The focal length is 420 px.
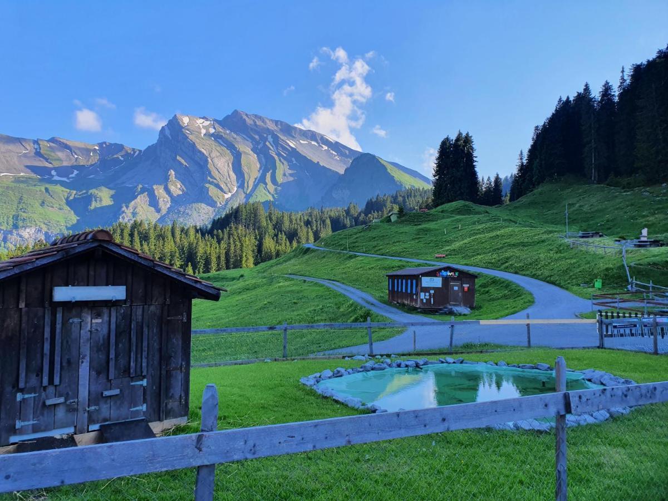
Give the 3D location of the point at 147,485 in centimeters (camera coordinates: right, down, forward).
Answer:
(-252, 317, 571)

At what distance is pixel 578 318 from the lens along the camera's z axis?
26.4 m

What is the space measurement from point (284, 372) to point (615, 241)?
4902 centimetres

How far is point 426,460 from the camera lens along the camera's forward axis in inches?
246

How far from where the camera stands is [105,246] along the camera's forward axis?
23.9 ft

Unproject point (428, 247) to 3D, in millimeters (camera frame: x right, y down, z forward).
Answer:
(16284, -525, 72625)

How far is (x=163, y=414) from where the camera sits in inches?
310

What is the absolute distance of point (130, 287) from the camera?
7.69 meters

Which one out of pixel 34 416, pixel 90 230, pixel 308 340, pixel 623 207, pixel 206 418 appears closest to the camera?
pixel 206 418

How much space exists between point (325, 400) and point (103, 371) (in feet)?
16.5

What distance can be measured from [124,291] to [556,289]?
38.3 meters

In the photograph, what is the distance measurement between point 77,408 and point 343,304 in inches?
1251

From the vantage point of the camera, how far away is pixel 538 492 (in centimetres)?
532

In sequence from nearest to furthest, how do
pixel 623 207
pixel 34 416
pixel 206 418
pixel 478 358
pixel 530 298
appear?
pixel 206 418
pixel 34 416
pixel 478 358
pixel 530 298
pixel 623 207

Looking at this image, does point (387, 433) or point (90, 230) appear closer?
point (387, 433)

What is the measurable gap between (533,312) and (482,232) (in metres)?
46.0

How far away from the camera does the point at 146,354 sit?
7.74 metres

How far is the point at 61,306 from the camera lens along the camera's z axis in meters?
7.01

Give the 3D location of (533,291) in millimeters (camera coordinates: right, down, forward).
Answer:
(17267, 3540, 36625)

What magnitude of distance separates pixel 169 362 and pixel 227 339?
20753 mm

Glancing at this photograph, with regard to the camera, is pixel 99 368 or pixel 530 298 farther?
pixel 530 298

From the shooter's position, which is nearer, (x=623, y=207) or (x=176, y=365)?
(x=176, y=365)

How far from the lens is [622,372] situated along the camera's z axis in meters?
13.2
